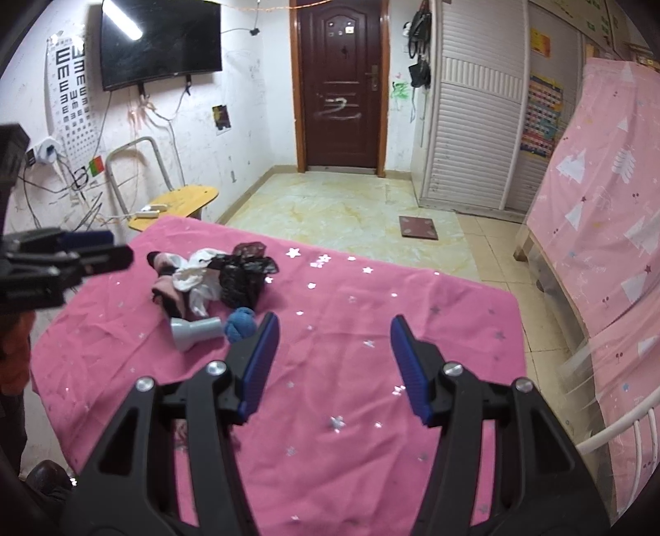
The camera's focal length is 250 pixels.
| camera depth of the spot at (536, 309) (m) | 1.10 |
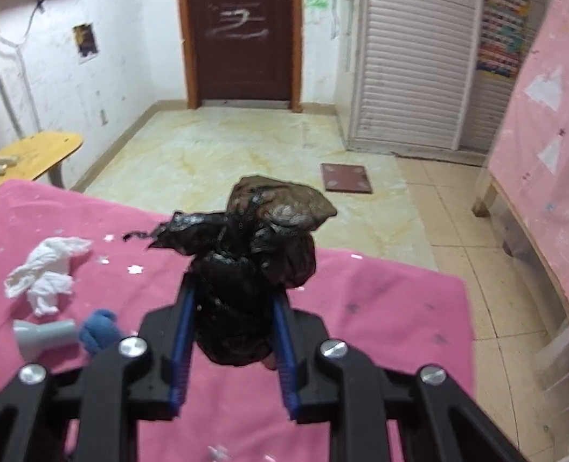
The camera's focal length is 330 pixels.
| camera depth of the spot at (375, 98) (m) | 1.79 |
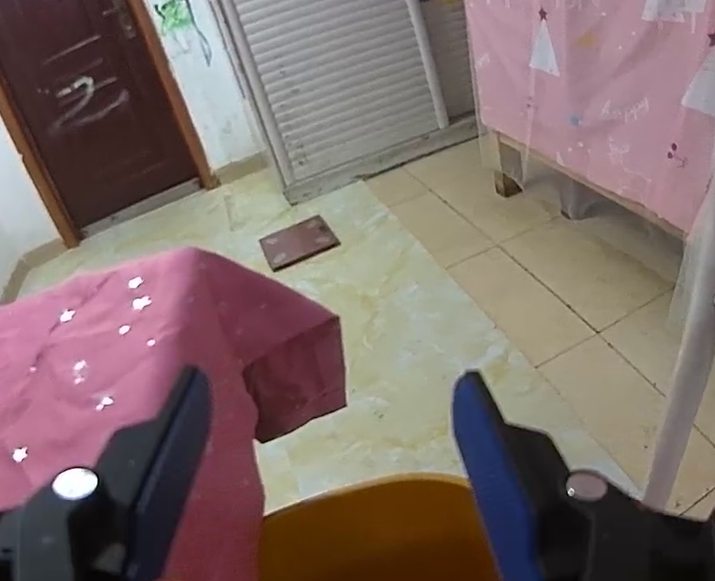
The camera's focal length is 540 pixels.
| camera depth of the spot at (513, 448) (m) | 0.09 |
